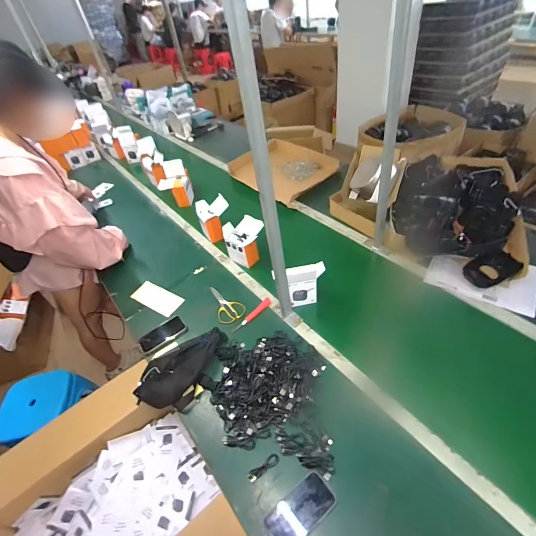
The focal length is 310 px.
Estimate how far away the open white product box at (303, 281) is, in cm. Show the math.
Edges: (286, 277), (325, 269)
True size across the view ≈ 12.5 cm
Size in the image = √((325 - 286)² + (277 - 269)²) = 40 px
Distance from the camera = focal length × true size / size in the image = 310 × 12.5 / 40 = 96.9 cm
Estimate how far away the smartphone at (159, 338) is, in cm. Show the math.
Edges: (141, 349), (183, 322)
True size across the view ≈ 16.2 cm
Size in the image = √((183 - 141)² + (349 - 322)²) = 50 px
Distance from the camera = focal length × true size / size in the image = 310 × 16.2 / 50 = 100.4 cm
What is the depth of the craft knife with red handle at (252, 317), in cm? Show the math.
Edges: (232, 331), (271, 300)
True size across the view ≈ 16.0 cm
Size in the image = √((271 - 232)² + (331 - 300)²) = 50 px
Distance from the camera = focal length × true size / size in the image = 310 × 16.0 / 50 = 99.2 cm
